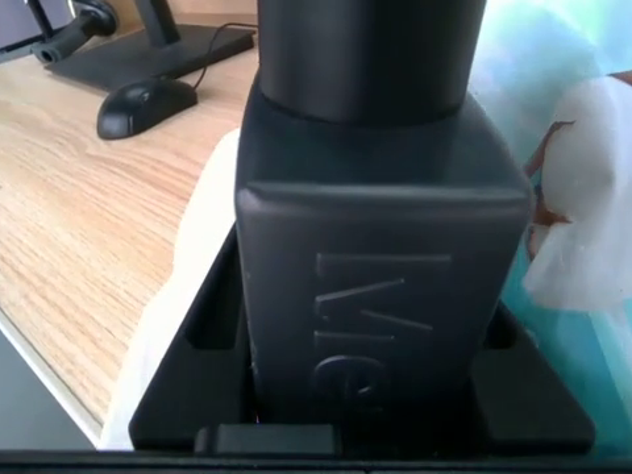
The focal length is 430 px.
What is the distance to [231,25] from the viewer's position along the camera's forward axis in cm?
57.9

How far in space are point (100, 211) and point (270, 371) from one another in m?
0.235

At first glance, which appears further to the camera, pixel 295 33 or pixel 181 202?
pixel 181 202

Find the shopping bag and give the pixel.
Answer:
[195,250]

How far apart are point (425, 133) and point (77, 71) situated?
1.895ft

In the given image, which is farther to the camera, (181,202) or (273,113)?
(181,202)

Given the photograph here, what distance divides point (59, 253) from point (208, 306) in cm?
18.9

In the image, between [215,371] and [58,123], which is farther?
[58,123]

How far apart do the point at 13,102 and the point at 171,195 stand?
0.357m

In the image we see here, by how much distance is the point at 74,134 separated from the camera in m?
0.374

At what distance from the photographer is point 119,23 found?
0.689 meters

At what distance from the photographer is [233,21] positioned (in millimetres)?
601

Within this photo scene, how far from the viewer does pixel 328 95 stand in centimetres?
5.8

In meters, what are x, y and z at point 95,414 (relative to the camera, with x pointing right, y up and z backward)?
(-0.081, -0.065, -0.153)

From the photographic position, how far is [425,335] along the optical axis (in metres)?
0.065

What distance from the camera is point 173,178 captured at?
0.943 feet

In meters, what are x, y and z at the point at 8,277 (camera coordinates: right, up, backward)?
(-0.162, -0.021, -0.219)

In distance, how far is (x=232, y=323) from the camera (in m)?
0.086
